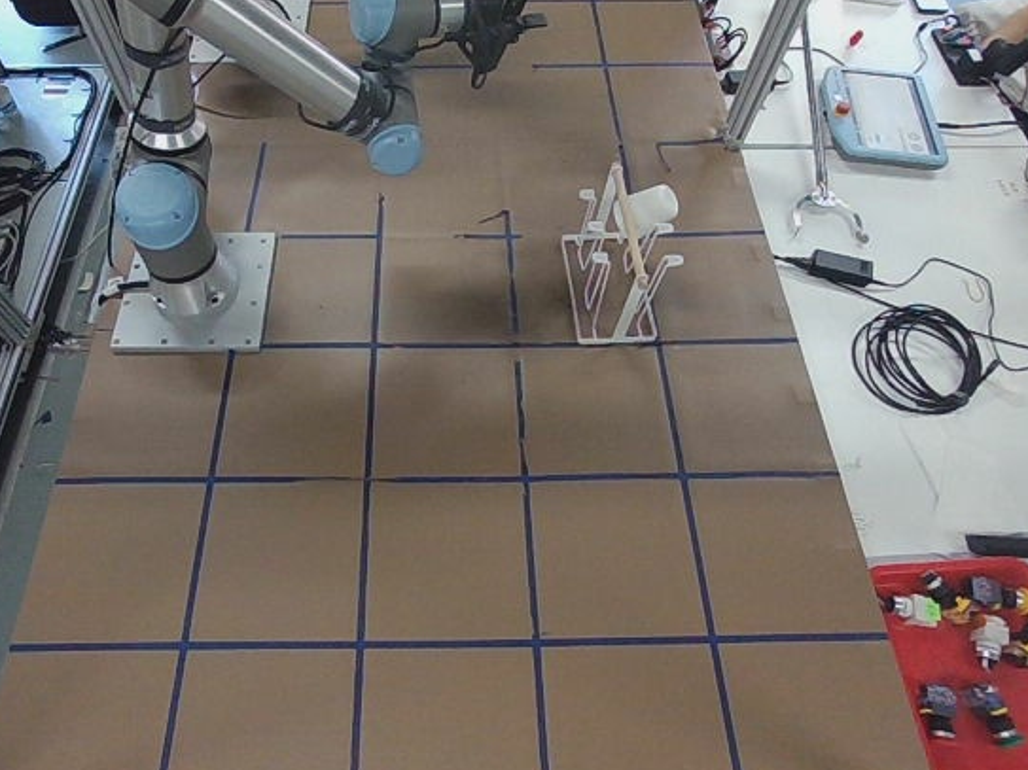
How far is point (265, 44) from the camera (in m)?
0.822
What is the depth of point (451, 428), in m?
1.108
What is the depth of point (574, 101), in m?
1.480
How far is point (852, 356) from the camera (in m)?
1.248
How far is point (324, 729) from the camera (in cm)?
89.4
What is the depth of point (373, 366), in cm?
116.0
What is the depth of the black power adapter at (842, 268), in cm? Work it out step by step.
True size ~ 11.7 cm
Endpoints: (810, 260), (873, 275)
Apparent size = sqrt((873 - 810)**2 + (275 - 260)**2) = 65 px
Focal length ~ 700 px
Distance from the camera = focal length * true size / apparent size = 700 * 11.7 / 65 = 126.0 cm
